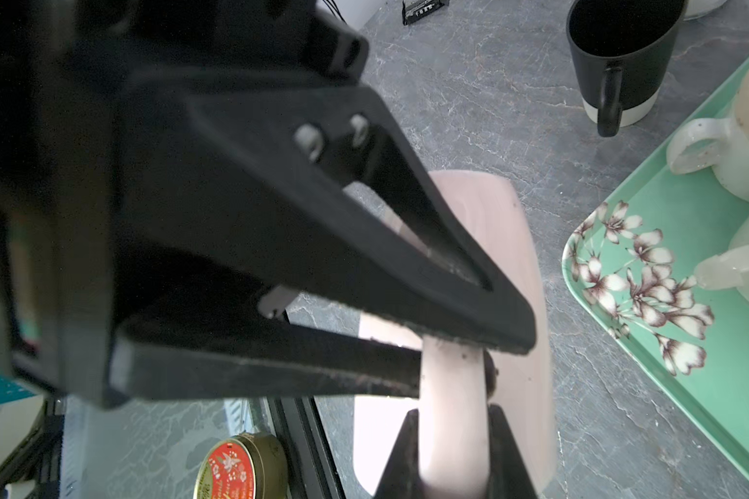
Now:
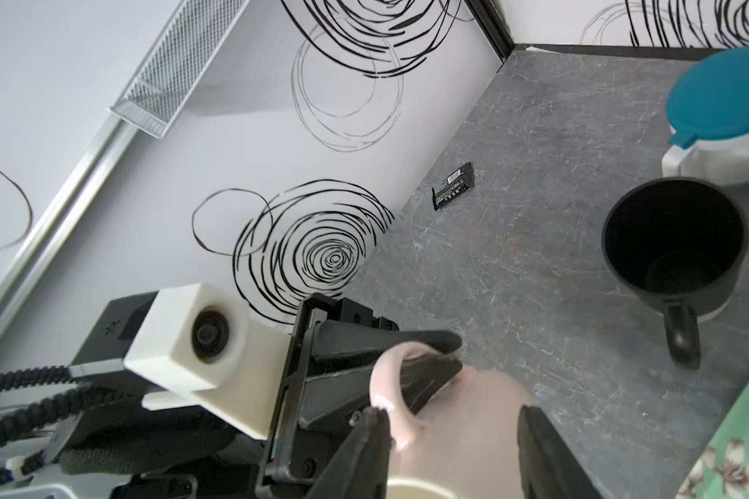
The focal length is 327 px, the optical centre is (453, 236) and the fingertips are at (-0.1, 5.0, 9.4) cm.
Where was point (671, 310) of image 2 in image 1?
[608, 78]
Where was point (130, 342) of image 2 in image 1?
out of view
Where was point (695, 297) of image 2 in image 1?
[631, 60]
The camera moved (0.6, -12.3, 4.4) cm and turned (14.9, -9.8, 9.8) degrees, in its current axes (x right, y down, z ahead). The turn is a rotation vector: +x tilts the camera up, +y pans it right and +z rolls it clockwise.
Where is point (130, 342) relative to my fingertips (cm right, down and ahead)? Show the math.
Match in image 1: out of view, so can't triangulate
Depth by eye ≈ 11.6 cm
Right of the camera ≈ -11.5 cm
Down from the camera ≈ 3.5 cm
From the fingertips = (right, down, depth) − fingertips = (-11.5, 3.5, 11.6) − (-0.1, 5.0, 9.4) = (-11.4, -1.5, 2.2) cm
Would closing now pinch that exact spot? no
